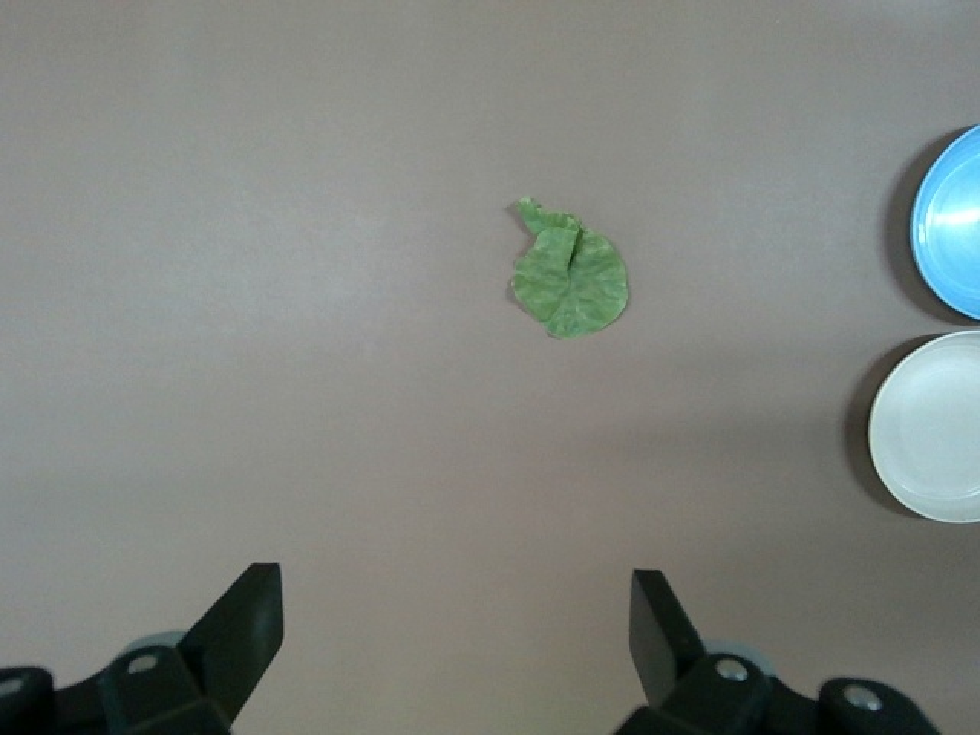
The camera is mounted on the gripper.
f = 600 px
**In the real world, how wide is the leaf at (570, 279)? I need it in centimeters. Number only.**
11.1

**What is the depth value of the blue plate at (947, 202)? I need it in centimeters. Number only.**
58.3

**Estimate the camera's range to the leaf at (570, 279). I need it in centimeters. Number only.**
59.9

